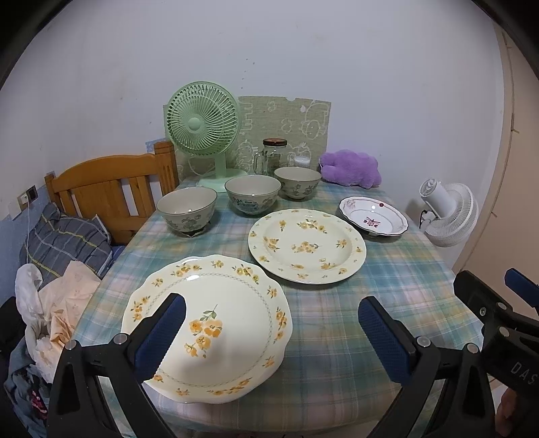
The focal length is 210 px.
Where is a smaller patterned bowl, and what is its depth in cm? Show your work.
Pixel: (298, 181)
Edge pixels: (280, 182), (317, 184)
Span in the image = sqrt((317 - 280)^2 + (184 - 182)^2) = 37 px
Real span ≈ 9.3 cm
Depth = focal length * real span / span in the image = 210 * 9.3 / 37 = 52.8 cm
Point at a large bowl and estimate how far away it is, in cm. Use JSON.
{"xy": [199, 199], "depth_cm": 43.0}
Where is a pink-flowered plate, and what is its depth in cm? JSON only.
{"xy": [375, 216], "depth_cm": 48.3}
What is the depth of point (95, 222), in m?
0.742
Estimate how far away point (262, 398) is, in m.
0.170
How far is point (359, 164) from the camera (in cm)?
62.3
